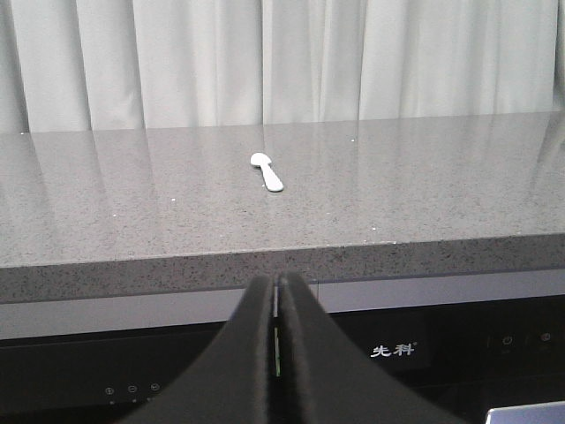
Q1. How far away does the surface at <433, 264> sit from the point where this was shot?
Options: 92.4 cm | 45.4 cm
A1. 45.4 cm

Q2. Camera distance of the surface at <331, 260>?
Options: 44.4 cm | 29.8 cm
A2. 44.4 cm

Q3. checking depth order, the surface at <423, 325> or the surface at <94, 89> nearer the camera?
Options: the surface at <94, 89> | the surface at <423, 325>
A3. the surface at <423, 325>

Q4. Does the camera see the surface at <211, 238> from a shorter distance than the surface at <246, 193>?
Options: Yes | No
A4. Yes

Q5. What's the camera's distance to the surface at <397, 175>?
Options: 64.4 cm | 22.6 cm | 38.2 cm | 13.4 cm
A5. 64.4 cm

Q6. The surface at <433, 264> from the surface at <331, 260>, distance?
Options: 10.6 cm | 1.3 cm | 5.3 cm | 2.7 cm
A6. 10.6 cm

